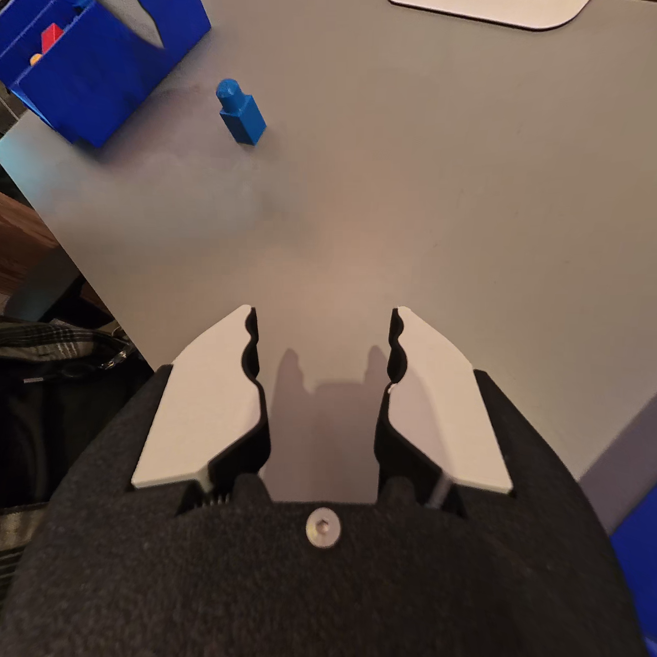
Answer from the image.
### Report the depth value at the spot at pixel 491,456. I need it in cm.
6.5 cm.

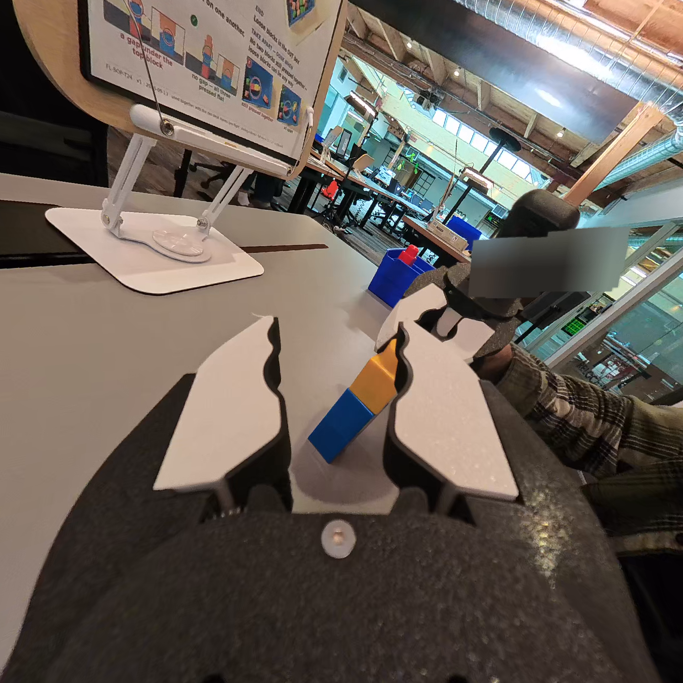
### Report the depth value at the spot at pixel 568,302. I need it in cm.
167.9 cm.

